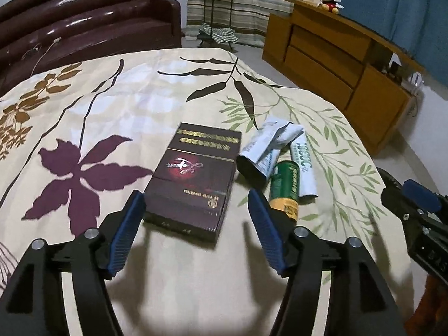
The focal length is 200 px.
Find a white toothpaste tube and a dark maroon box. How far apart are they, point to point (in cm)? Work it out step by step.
White toothpaste tube: pixel (256, 160), depth ≈ 14.0 cm
Dark maroon box: pixel (186, 195), depth ≈ 12.5 cm
Difference across the image ≈ 5.5 cm
Depth difference = 14.0 − 12.5 = 1.5 cm
Total distance = √(difference across the image² + depth difference²) = √(5.5² + 1.5²) = 5.7 cm
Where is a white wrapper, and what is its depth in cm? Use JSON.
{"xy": [300, 153], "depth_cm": 17.1}
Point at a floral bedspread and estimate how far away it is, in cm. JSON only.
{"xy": [56, 155], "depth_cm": 16.9}
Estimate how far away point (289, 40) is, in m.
1.33
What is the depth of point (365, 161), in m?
0.17
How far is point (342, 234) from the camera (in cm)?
12.1
